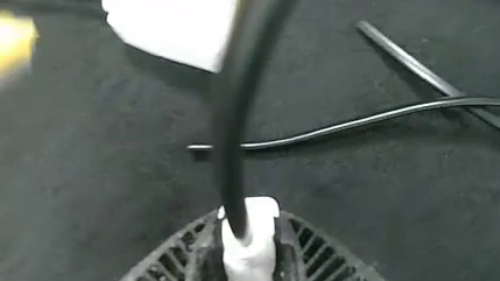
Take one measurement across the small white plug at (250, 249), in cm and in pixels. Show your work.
Actual size ≈ 1.2 cm
Opposite edges: (223, 249), (275, 249)
Size in pixels = 275 - 223 = 52 px
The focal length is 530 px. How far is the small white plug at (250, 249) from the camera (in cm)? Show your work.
Depth = focal length * actual size / size in pixels = 530 * 1.2 / 52 = 12.2 cm
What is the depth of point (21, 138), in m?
0.219
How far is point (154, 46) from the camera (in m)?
0.211
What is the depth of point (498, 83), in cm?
21.1
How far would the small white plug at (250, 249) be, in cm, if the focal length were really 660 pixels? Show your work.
Depth = focal length * actual size / size in pixels = 660 * 1.2 / 52 = 15.2 cm
